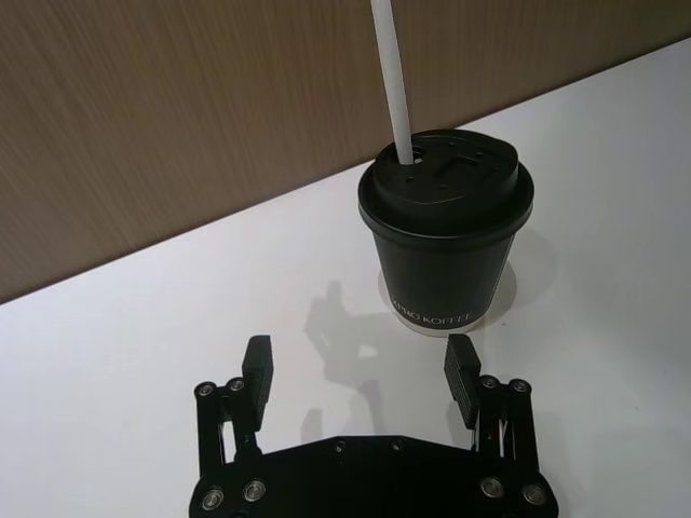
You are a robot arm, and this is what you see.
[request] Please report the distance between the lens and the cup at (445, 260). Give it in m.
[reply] Maybe 0.211 m.
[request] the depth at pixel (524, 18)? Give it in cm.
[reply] It's roughly 41.3 cm from the lens.
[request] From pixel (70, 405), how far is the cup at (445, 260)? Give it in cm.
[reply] Looks like 25.1 cm.
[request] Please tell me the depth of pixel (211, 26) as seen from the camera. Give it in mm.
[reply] Roughly 298 mm.
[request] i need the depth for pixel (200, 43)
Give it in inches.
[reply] The camera is 11.8 in from pixel (200, 43).
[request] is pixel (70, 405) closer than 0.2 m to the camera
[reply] No.
